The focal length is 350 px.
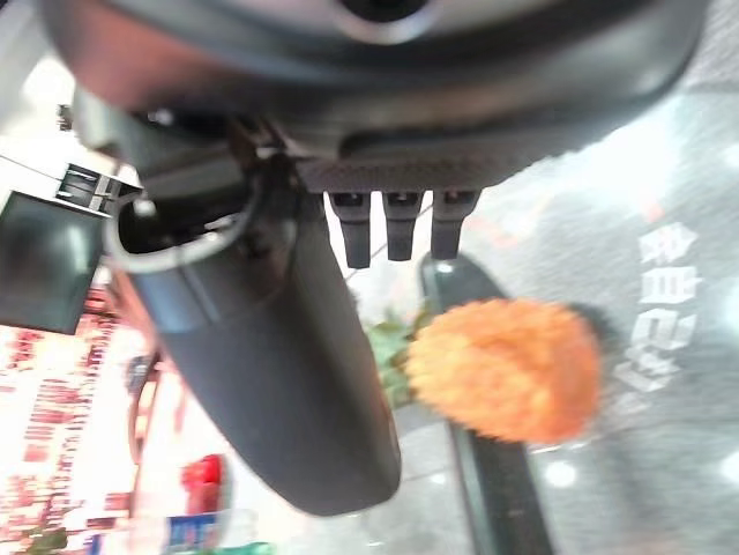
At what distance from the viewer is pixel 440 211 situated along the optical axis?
0.129 m

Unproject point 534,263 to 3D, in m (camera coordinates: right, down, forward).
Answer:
(0.133, -0.020, 0.283)

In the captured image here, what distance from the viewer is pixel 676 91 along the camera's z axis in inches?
8.71

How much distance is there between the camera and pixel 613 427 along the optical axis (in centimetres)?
21.1

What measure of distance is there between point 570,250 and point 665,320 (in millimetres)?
77

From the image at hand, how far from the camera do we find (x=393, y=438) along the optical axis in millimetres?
90

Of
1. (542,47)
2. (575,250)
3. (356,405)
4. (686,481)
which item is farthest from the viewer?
(575,250)

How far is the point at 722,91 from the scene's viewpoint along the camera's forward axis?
0.655 ft

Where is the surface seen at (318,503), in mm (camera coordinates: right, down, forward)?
(-12, 50, 81)

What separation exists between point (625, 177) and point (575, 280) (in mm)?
75

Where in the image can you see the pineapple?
(505, 368)

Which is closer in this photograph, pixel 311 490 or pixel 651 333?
pixel 311 490

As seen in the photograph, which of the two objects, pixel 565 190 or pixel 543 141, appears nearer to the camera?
pixel 543 141

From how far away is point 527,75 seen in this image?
4.0 centimetres

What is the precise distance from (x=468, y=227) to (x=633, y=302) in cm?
16.5

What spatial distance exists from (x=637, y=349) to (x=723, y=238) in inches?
2.90

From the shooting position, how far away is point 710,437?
0.174 meters

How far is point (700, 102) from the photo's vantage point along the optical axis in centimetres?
20.9
